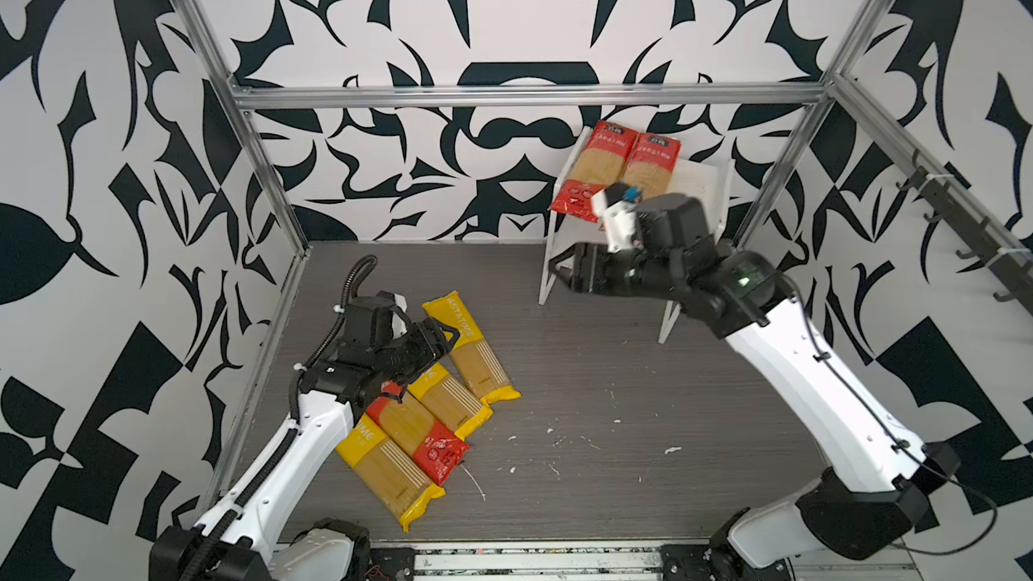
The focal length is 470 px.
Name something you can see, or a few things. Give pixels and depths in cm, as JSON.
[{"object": "aluminium front rail", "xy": [628, 572], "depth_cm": 76.6}]
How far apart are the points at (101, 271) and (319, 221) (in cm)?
58.0
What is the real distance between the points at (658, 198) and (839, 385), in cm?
24.8
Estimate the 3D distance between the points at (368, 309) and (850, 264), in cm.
89.4
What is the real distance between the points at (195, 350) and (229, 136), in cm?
46.2
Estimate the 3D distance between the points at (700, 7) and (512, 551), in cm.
101.9
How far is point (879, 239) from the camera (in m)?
0.841
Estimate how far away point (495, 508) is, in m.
0.827
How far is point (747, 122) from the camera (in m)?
1.034
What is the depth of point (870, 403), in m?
0.426
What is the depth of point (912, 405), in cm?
75.8
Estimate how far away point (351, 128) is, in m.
1.029
